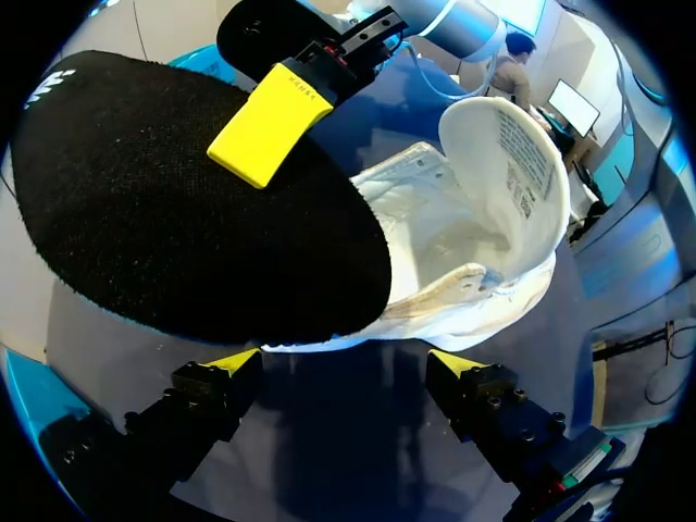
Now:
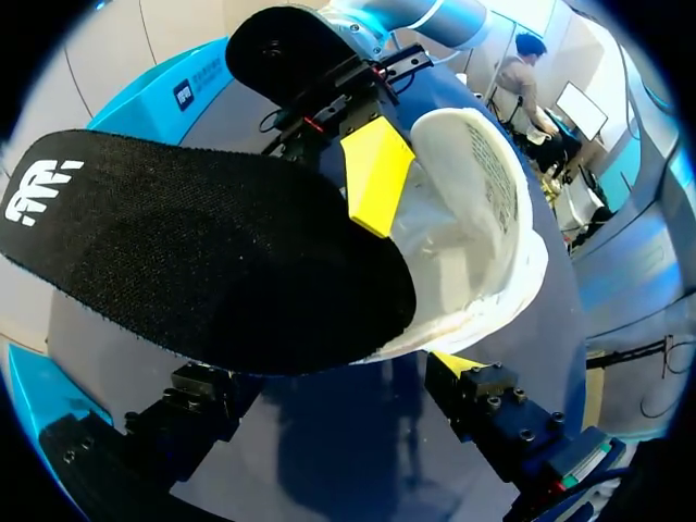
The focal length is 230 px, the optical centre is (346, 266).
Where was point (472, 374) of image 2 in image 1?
on the gripper
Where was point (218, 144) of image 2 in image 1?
hidden
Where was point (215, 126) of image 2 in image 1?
hidden
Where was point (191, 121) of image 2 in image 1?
hidden
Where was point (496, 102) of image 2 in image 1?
hidden
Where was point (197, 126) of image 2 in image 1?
hidden
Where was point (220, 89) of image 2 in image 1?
hidden
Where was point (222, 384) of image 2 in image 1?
on the gripper
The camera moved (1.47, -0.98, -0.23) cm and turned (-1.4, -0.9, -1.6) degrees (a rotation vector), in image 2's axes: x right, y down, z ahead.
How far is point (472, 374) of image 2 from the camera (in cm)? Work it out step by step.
Same point in image 1: it moves with the camera, so can't triangulate
Depth ≈ 7.2 cm
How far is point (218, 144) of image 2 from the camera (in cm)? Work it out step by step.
Same point in image 1: hidden, so can't triangulate
Depth ≈ 28.0 cm
